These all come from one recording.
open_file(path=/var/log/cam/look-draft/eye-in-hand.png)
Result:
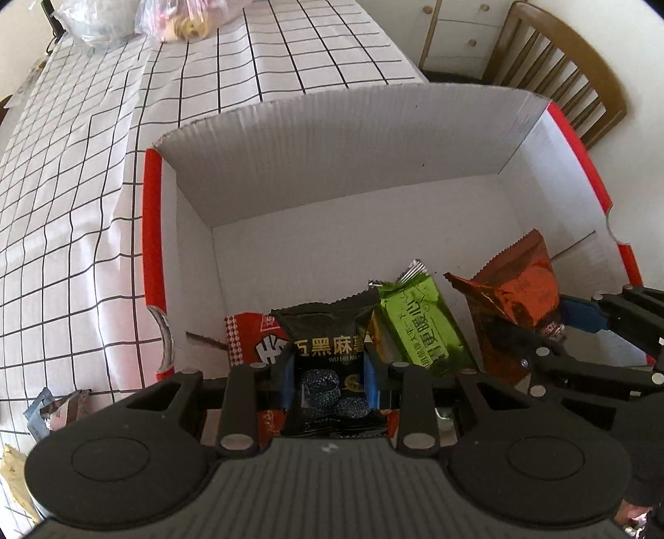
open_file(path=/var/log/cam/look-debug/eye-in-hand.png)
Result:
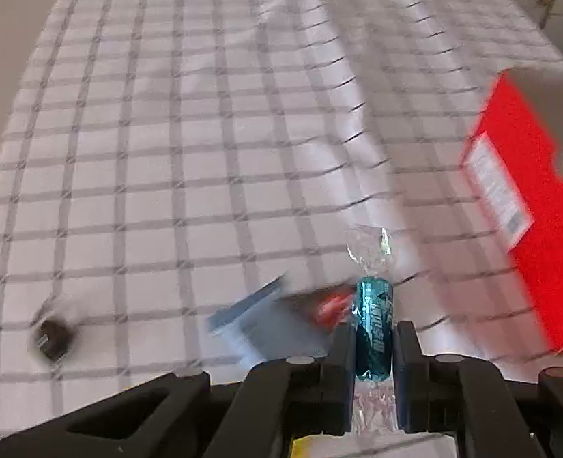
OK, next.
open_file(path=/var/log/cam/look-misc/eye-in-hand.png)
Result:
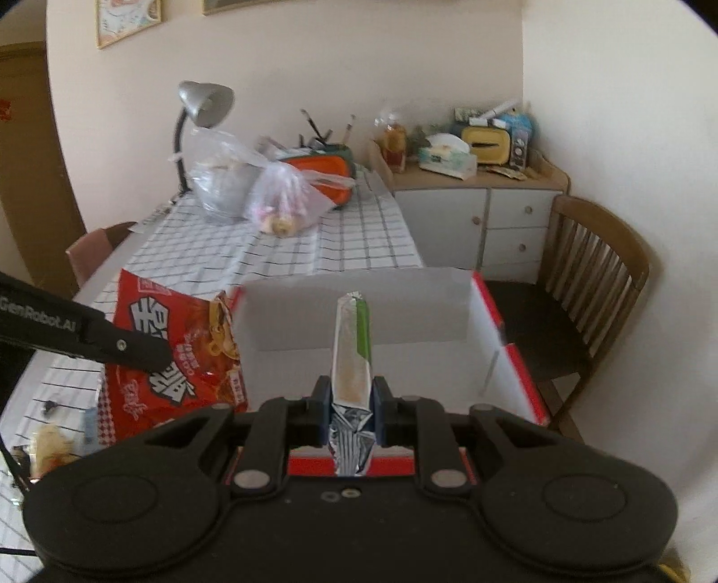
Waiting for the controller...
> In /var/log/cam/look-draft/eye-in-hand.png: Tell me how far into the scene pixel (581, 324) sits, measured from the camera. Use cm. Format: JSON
{"value_cm": 13.7}
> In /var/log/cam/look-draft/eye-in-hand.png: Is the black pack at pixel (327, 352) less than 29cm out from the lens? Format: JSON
{"value": true}
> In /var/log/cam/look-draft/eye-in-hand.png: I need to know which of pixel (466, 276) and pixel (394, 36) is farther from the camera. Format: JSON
{"value": "pixel (394, 36)"}
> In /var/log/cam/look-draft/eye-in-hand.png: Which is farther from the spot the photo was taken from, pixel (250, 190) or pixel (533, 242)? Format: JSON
{"value": "pixel (250, 190)"}
